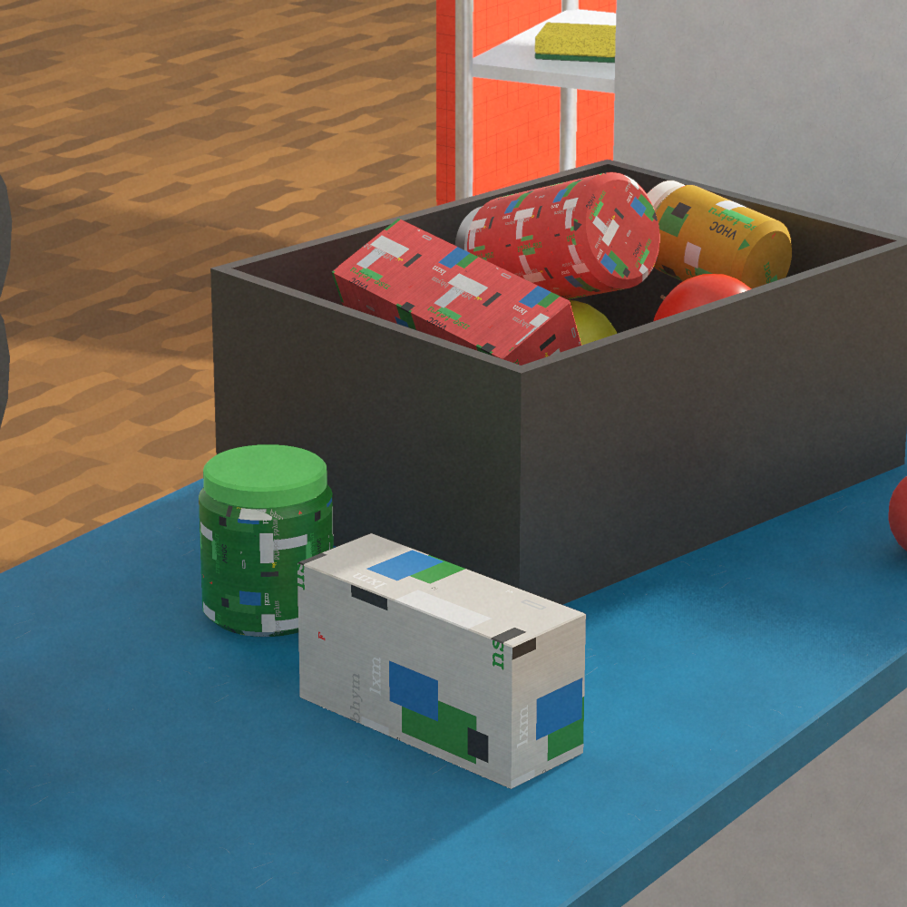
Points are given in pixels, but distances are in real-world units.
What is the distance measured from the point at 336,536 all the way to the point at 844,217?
0.620 m

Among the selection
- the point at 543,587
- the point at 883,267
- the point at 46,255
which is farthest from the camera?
the point at 46,255

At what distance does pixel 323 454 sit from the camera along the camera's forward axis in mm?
2035

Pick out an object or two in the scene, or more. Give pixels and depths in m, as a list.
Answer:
- box (443,658): 1.729 m

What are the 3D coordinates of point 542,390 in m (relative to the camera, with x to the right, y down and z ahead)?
(0.056, -0.040, 1.891)

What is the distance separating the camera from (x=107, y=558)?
2.032 meters

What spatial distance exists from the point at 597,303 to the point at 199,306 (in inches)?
86.22

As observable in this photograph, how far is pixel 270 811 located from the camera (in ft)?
5.559

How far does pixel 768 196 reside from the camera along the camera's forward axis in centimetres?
248.9

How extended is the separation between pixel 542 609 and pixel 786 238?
0.528m

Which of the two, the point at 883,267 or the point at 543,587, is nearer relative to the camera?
the point at 543,587

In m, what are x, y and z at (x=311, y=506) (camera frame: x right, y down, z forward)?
(-0.089, 0.033, 1.893)

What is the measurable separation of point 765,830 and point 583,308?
0.733m

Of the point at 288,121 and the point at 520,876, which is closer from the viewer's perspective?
the point at 520,876

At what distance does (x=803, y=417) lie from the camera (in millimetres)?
2092

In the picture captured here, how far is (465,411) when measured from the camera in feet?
6.297

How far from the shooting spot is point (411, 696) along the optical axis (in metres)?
1.757

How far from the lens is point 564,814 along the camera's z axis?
169.0 cm
